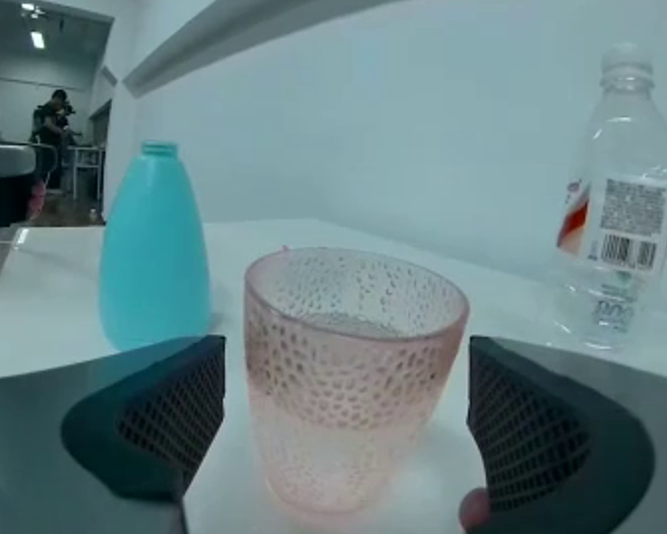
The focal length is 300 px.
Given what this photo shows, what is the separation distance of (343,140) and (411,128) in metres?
0.20

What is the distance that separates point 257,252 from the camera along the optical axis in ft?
1.47

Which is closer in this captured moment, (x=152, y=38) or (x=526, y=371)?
(x=526, y=371)

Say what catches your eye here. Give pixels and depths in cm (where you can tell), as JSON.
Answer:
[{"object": "teal bottle-shaped container", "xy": [154, 248], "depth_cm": 17.4}, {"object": "pink dimpled cup", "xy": [349, 375]}, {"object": "label", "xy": [616, 206], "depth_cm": 11.6}]

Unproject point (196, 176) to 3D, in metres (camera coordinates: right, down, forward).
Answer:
(-0.692, -0.428, 1.388)

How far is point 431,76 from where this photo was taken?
0.53m

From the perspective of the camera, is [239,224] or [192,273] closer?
[192,273]

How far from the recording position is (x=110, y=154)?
2.52 metres

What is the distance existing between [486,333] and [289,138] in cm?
79.8

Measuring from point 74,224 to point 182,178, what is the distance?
3437 mm

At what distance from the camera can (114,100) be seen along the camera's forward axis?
7.758 ft

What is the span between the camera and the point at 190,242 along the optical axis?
18.9 centimetres

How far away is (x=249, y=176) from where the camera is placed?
104.2cm

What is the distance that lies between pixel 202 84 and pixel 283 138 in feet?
2.71

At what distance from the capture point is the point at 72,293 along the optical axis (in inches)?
9.50

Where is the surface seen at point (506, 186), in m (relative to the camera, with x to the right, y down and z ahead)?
(0.313, -0.133, 0.484)

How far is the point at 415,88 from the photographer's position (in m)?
0.56

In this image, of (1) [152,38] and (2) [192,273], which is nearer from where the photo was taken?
(2) [192,273]
